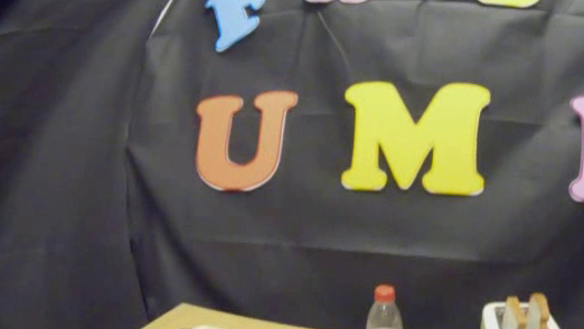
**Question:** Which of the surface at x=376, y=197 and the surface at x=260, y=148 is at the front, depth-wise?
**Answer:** surface at x=376, y=197

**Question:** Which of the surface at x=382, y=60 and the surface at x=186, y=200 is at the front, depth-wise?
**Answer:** surface at x=382, y=60

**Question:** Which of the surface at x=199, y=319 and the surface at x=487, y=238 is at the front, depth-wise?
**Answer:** surface at x=487, y=238

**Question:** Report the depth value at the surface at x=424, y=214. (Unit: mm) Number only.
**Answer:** 786

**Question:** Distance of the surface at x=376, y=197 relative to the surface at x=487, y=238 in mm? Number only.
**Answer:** 287

